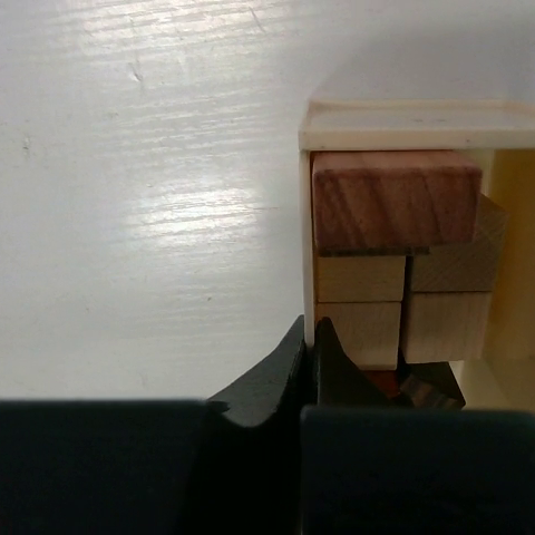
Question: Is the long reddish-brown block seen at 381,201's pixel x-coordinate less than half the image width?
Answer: no

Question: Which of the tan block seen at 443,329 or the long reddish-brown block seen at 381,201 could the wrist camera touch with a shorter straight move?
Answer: the long reddish-brown block

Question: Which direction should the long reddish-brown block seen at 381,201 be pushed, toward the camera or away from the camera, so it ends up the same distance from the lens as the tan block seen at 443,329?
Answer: away from the camera

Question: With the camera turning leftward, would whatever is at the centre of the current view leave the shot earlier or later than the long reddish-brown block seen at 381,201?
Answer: later

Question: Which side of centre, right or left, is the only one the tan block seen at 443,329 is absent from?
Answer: left

